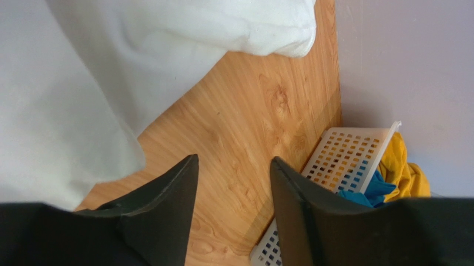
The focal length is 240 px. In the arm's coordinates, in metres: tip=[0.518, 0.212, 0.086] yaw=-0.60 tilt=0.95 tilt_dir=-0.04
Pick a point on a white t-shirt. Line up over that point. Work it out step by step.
White t-shirt: pixel (100, 83)
Where the gripper would land: (173, 133)
Offset right in the image ≈ -0.047 m
Offset up in the image ≈ 0.050 m
Image right, in the arm's axes = (cos(yaw), sin(yaw)) = (cos(-0.60), sin(-0.60)) = (0.825, -0.565)
Image up, in the arm's axes = (-sin(yaw), cos(yaw)) = (0.565, 0.825)
Move = offset right * image right + offset up * image up = -0.047 * (0.825, -0.565) + 0.050 * (0.565, 0.825) = (-0.011, 0.068) m
Target = tip + move = (0.518, 0.212) + (-0.011, 0.068) = (0.507, 0.280) m
Distance to move = sqrt((-0.011)^2 + 0.068^2) = 0.069 m
Lined up already (within 0.02 m)? 0.069 >= 0.02, so no
